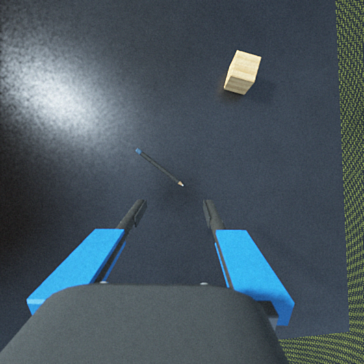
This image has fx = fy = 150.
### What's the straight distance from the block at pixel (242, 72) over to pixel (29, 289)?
Looks like 47.5 centimeters.

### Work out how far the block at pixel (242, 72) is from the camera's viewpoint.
Close to 19.8 centimeters.

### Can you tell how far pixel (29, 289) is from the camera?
About 24.8 centimeters.

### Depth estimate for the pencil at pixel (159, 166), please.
Somewhere near 23.1 centimeters.

